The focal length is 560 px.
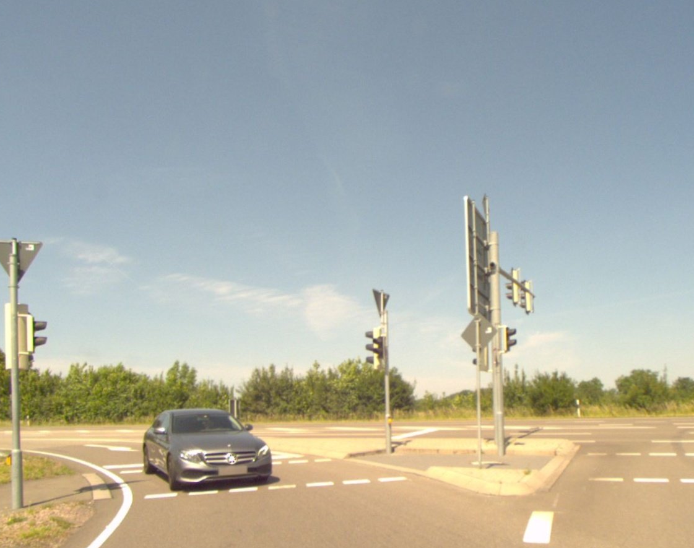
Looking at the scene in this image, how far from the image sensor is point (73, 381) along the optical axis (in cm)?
5683

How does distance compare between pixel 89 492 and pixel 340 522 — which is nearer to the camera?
pixel 340 522

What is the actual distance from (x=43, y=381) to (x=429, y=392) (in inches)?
1608

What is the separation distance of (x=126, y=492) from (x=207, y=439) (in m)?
1.96

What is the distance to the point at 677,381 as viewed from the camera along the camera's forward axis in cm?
3373

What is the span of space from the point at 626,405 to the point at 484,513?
32.3 meters

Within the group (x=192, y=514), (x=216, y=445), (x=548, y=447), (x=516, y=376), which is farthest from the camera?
(x=516, y=376)

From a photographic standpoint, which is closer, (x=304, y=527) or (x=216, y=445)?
(x=304, y=527)

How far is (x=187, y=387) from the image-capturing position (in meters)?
51.3

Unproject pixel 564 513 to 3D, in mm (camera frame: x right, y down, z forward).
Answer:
(2943, 3167, 7003)

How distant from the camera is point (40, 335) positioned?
9.74m

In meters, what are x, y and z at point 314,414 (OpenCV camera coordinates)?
(-2.52, 10.75, 42.64)

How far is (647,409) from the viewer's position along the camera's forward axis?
33.3 m

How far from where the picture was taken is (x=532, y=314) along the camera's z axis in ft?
71.5

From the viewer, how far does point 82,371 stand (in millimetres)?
61643

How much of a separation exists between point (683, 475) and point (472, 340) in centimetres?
460

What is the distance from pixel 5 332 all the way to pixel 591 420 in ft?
87.0

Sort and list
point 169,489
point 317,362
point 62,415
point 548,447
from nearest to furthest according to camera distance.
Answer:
point 169,489 → point 548,447 → point 317,362 → point 62,415

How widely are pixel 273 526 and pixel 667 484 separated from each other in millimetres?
6671

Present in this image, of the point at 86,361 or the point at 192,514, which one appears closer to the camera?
the point at 192,514

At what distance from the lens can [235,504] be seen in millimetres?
8879

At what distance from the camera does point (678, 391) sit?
109ft

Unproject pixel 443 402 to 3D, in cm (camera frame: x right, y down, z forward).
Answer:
(688, 898, 3901)
